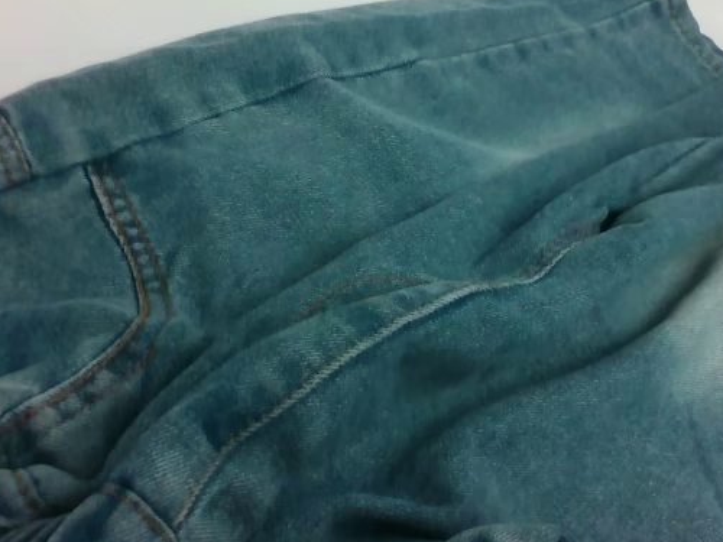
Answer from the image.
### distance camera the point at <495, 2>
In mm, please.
That's 449 millimeters.

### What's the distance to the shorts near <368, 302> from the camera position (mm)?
That's 269 millimeters.

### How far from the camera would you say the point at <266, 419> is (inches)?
9 inches, roughly.

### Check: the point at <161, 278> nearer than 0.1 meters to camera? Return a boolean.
False

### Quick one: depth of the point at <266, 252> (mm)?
That's 286 millimeters.

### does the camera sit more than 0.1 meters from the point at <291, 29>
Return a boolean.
True

